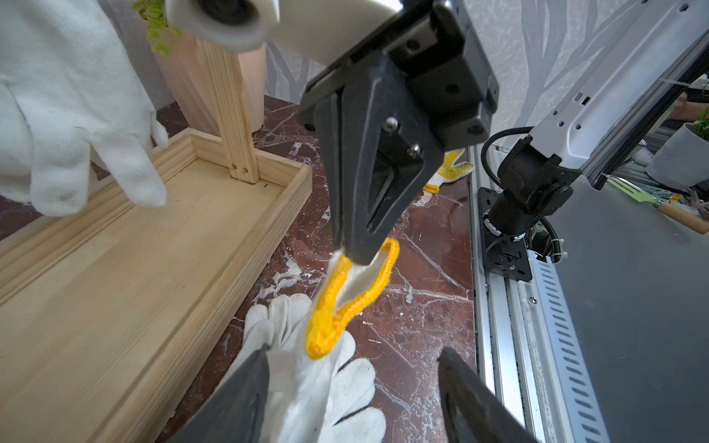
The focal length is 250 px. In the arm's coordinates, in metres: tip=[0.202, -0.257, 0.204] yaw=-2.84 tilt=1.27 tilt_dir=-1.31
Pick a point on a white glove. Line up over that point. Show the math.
White glove: at (75, 102)
Where the gripper would land: (329, 437)
Offset right in the image: about -0.216 m
Offset up in the image: about 0.165 m
Image right, in the arm's axes = (cos(yaw), sin(yaw)) = (cos(-2.84), sin(-2.84)) = (-0.955, -0.297)
Image up, in the arm's axes = (-sin(yaw), cos(yaw)) = (0.297, -0.955)
Move = offset right * image right + offset up * image up = -0.216 * (-0.955, -0.297) + 0.165 * (0.297, -0.955) = (0.255, -0.093) m
New position = tip + move = (0.202, -0.257) + (0.255, -0.093) = (0.457, -0.350) m
Length of the move = sqrt(0.255^2 + (-0.093)^2) = 0.271 m
Lined up already (within 0.02 m)? 0.271 >= 0.02, so no
